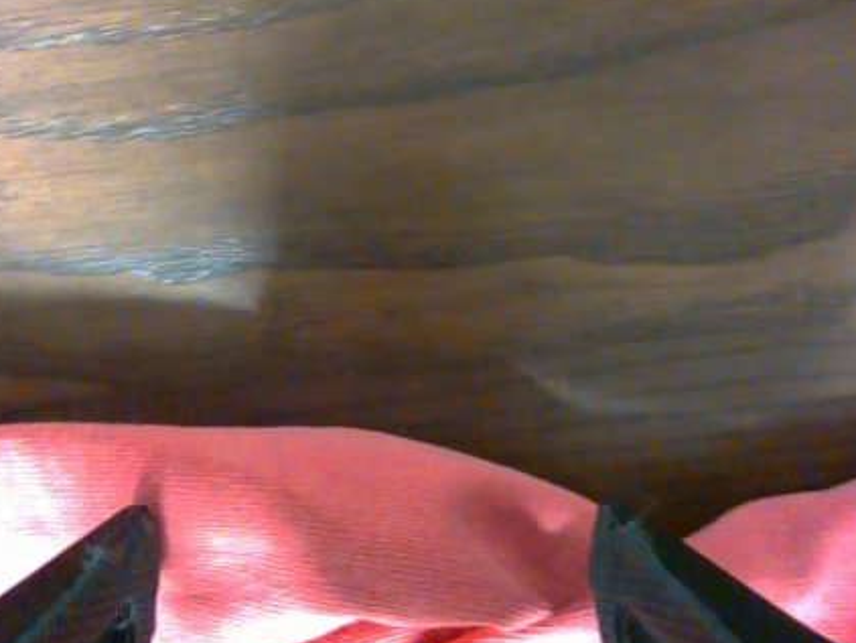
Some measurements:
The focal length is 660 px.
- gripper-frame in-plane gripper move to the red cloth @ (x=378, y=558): right: 2 millimetres / down: 9 millimetres
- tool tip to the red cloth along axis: 8 millimetres
